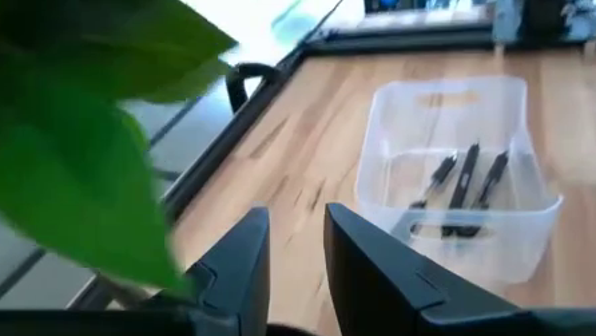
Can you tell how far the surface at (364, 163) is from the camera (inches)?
roughly 16.5 in
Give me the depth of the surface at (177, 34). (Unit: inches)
roughly 3.5 in
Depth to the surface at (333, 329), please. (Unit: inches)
roughly 13.9 in
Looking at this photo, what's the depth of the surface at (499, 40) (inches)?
roughly 25.5 in
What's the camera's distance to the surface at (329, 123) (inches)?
roughly 23.7 in
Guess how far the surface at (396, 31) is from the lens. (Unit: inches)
roughly 29.9 in
